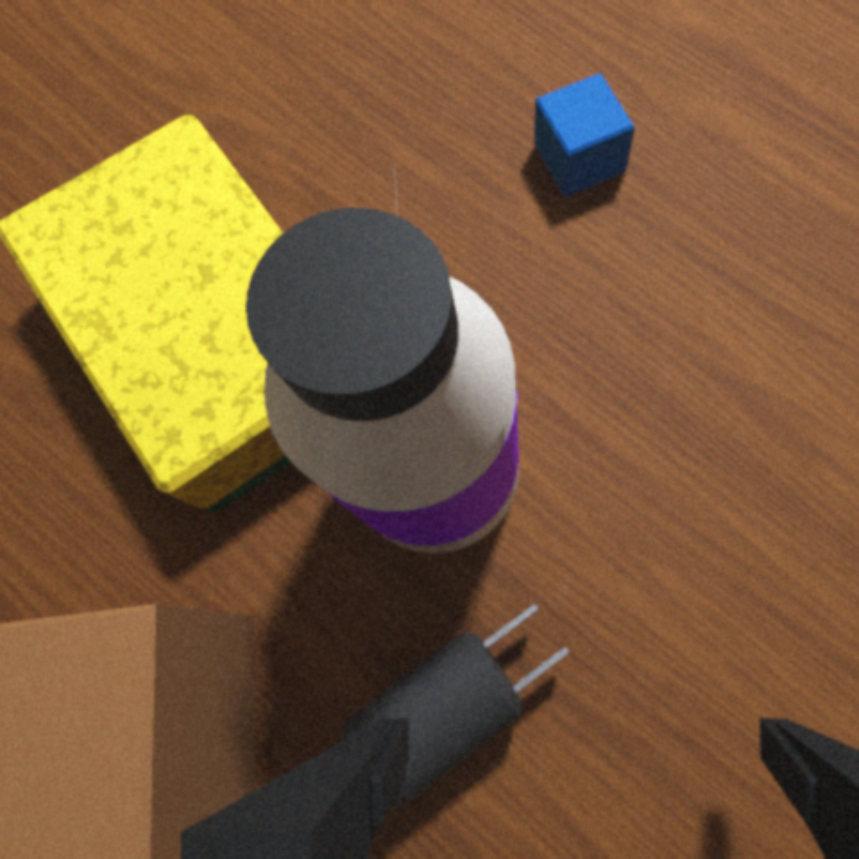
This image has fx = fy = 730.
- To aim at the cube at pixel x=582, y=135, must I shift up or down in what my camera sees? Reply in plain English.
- From the wrist cam's viewpoint, getting the tool on the cube at pixel x=582, y=135 means going up.
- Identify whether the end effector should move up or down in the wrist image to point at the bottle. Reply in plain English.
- As shown by the wrist cam, the gripper reaches the bottle in aim by moving up.
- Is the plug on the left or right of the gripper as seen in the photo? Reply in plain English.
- The lateral correction needed for the plug is to the left.
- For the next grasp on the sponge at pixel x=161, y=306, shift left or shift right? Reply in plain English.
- The sponge at pixel x=161, y=306 lies to the gripper's left.
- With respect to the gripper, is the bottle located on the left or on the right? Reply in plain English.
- The bottle lies to the gripper's left.
